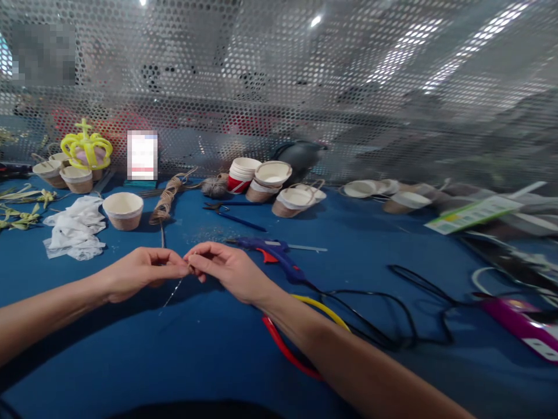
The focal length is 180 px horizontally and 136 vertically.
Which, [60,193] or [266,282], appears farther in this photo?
[60,193]

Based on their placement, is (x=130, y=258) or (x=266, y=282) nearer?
(x=130, y=258)

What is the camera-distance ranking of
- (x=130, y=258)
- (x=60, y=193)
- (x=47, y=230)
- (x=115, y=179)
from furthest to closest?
(x=115, y=179) → (x=60, y=193) → (x=47, y=230) → (x=130, y=258)

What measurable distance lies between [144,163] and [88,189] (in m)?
0.21

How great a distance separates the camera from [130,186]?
382mm

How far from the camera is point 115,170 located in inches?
16.16

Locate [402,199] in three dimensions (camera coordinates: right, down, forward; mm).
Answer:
(289, -37, 746)

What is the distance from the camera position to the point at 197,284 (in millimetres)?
279

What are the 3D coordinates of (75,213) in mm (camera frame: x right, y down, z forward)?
(-355, 12, 227)

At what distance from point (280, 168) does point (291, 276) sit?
0.34m

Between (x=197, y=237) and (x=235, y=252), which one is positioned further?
(x=197, y=237)

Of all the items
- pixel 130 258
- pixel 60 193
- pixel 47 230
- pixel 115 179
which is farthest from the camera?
pixel 115 179

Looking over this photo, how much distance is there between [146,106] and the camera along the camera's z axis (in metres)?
0.33

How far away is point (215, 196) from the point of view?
48.1 centimetres

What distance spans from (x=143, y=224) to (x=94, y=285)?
213 mm

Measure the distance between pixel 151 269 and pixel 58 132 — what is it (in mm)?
643

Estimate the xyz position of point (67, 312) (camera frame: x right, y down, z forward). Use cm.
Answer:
(-19.0, 14.2, 11.4)

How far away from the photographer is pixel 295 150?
52.5cm

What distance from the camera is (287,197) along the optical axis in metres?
0.53

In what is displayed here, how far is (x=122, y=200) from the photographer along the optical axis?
26.8 cm

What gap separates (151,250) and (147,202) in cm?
23.9

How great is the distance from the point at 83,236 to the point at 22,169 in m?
0.36

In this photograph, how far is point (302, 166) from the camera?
554mm
